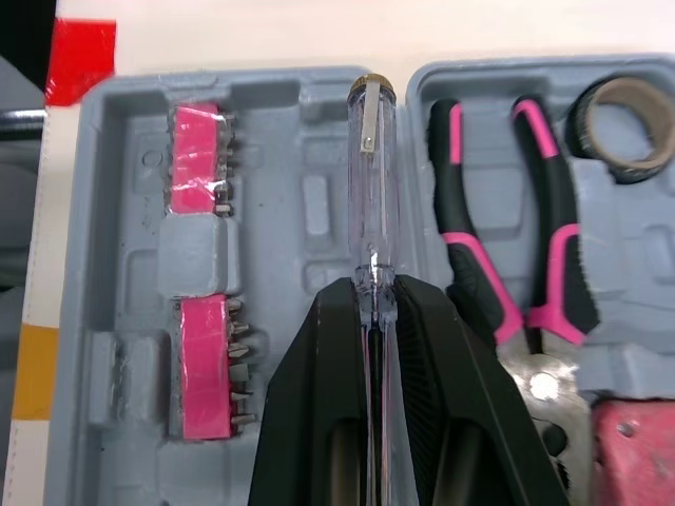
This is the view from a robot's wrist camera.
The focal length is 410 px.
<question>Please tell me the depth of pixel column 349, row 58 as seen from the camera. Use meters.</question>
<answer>The depth is 0.19 m.</answer>
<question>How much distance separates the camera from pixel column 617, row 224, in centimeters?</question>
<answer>Depth: 16 cm.</answer>
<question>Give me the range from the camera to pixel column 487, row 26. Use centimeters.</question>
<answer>Looks like 20 cm.</answer>
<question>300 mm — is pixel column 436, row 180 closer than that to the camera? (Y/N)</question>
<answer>Y.</answer>
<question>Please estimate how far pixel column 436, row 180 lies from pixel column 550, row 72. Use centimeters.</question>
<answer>Best guess: 7 cm.</answer>
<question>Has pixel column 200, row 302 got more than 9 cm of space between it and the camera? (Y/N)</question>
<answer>Y.</answer>
